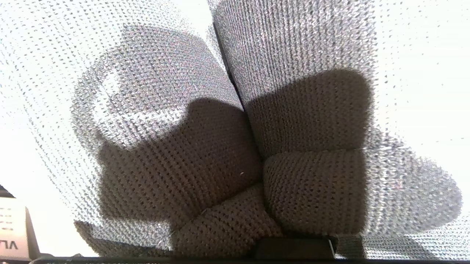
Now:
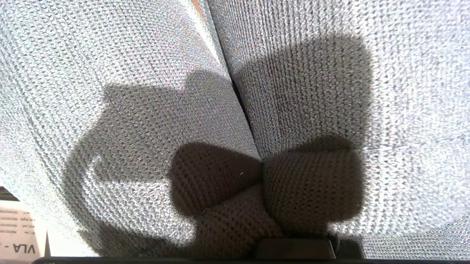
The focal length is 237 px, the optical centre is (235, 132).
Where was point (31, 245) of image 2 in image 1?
[12, 241]
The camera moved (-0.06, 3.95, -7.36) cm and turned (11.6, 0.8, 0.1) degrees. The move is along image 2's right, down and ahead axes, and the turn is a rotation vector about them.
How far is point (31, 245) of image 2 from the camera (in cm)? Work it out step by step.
In image 1: (12, 241)
Lens distortion: small
Without the rotation = (12, 241) rotated by (-11.6, -0.8, -0.1) degrees = (-24, 309)
Parallax in y = 309 − 245 = 64 px
Pixels from centre = 309 − 132 = 177 px
Depth = (focal length × move down − pixels from centre × move ahead) ÷ parallax = (237 × 3.95 − 177 × (-7.36)) ÷ 64 = (936.15 − (-1302.72)) ÷ 64 = 2238.87 ÷ 64 = 35.0 cm
